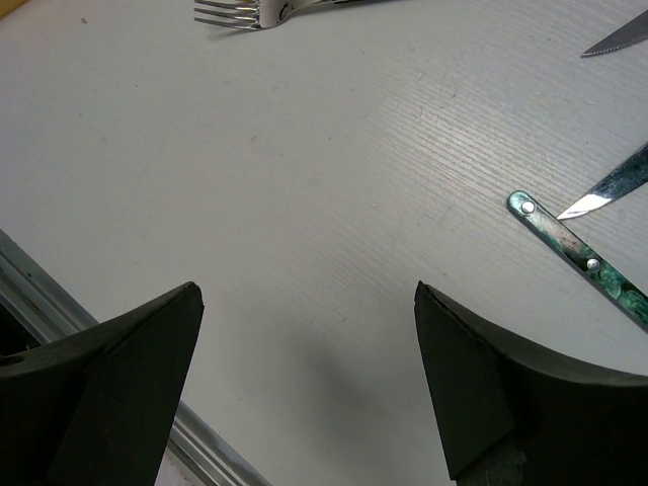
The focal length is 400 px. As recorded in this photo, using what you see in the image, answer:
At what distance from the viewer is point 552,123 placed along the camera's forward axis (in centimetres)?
22.7

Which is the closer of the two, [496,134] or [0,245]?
[496,134]

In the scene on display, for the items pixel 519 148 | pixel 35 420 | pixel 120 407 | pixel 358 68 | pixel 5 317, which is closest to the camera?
pixel 35 420

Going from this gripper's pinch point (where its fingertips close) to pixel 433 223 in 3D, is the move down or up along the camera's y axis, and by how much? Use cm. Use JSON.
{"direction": "up", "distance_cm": 3.3}

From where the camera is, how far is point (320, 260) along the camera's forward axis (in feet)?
0.895

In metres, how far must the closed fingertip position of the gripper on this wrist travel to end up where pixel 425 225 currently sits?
0.127

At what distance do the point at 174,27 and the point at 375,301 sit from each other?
0.859ft

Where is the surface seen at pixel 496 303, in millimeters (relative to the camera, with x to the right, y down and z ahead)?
(104, 33, 238)

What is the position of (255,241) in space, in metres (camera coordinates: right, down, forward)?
(-0.050, -0.006, 0.288)

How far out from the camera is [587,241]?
22.3 cm

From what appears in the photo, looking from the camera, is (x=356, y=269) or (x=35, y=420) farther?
(x=356, y=269)

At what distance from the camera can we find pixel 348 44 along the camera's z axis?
0.868 feet

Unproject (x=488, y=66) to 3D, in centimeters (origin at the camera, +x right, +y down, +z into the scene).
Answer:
(9.9, -11.1, 23.8)

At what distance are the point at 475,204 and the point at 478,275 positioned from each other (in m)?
0.044

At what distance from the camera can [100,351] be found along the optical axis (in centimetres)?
8.3

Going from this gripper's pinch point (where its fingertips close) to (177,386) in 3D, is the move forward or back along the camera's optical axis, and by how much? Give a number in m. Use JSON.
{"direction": "back", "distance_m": 0.024}

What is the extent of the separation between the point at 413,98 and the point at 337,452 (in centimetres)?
24.1

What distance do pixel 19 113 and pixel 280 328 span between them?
0.322 metres

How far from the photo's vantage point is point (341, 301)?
268 mm

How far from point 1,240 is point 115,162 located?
0.518 feet

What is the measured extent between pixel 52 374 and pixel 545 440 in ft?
0.273

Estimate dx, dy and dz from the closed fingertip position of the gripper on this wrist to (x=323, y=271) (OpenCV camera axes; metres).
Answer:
(0.006, -0.001, 0.123)

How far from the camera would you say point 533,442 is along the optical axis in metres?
0.067

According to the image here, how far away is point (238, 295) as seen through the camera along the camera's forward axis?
0.293m

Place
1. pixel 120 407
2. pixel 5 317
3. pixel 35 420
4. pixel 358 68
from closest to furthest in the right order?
1. pixel 35 420
2. pixel 120 407
3. pixel 358 68
4. pixel 5 317

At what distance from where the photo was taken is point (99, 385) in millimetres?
82

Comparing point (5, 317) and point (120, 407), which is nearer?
point (120, 407)
